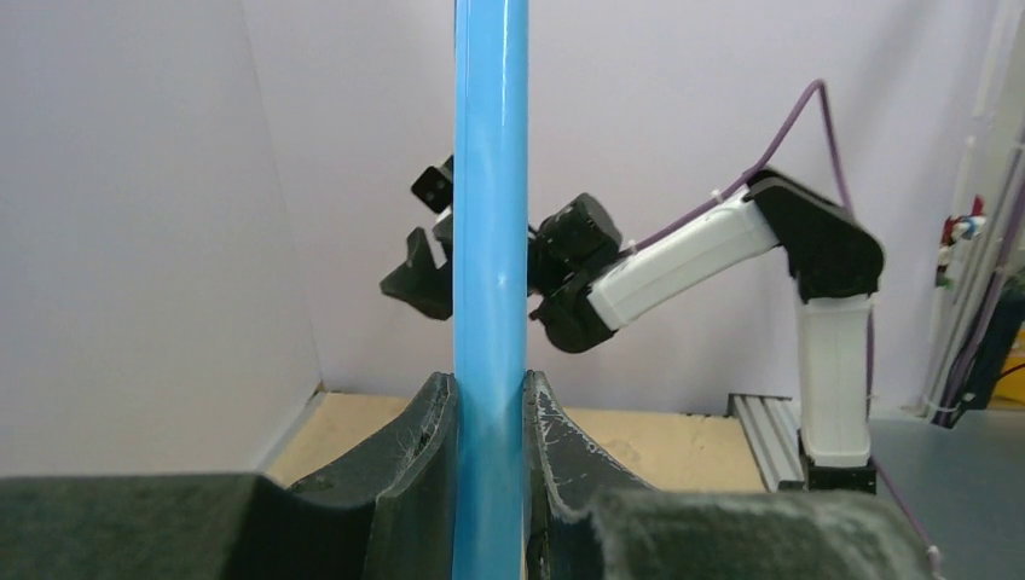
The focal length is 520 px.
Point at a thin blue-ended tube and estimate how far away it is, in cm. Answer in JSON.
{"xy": [488, 214], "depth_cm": 13.0}
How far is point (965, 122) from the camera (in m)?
0.669
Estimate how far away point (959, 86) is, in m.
0.654
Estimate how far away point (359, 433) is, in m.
0.828
